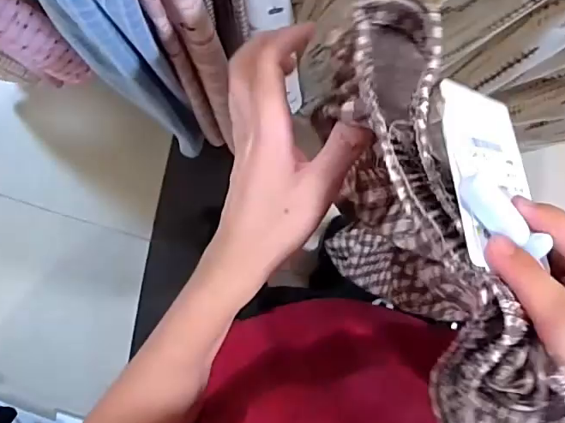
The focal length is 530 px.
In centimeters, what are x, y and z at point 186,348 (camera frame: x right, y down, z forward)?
(-5.9, 8.6, 31.6)

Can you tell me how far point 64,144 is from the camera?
1.30 meters

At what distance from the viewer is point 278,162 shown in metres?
0.29

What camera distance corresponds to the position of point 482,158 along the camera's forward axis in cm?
23.9

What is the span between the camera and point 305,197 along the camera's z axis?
29.1 cm

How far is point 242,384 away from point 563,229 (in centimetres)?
27.3

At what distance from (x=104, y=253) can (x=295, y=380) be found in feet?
3.62

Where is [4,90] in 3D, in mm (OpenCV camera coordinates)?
(-866, -344, 1434)

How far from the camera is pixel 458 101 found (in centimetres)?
25.2

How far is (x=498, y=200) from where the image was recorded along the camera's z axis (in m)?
0.21

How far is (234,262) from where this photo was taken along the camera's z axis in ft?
0.99

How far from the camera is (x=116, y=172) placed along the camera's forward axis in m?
1.28

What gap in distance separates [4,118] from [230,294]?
1.41 metres

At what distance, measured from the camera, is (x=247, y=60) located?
30.9 centimetres

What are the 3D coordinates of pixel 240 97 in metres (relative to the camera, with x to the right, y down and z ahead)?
(-0.026, -0.069, 0.318)
